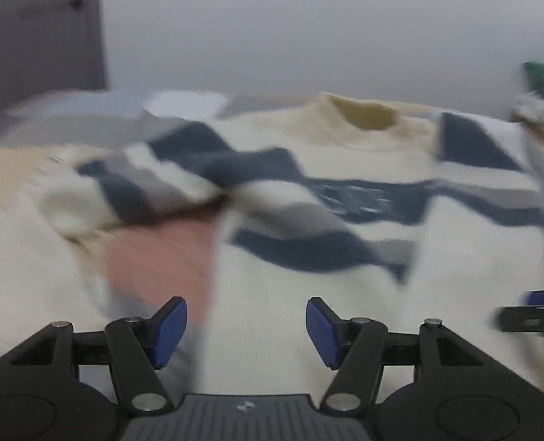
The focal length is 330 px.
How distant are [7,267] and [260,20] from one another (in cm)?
113.8

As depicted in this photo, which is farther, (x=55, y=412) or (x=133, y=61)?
(x=133, y=61)

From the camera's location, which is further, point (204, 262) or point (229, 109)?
point (229, 109)

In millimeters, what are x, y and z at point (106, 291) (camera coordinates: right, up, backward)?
(-125, -54, -224)

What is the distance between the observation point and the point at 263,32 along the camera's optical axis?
1.059 meters

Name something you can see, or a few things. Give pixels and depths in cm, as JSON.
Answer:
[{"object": "plain pale wall", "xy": [314, 18], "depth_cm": 100.9}]

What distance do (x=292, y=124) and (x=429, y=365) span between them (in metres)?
0.442

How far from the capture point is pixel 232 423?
5.4cm

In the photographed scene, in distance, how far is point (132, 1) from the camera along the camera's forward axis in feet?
3.287

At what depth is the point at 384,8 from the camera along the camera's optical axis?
948mm

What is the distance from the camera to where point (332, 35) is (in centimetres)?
103.8

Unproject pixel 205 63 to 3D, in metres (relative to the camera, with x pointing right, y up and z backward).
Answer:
(-0.247, 0.606, -1.149)

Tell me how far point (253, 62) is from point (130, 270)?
42.97 inches

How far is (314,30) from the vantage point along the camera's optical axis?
3.395ft

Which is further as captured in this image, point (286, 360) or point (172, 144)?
point (172, 144)

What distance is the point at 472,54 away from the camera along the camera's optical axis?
0.980m

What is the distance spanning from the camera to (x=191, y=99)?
26.80 inches

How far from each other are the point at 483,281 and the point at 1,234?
44.7cm
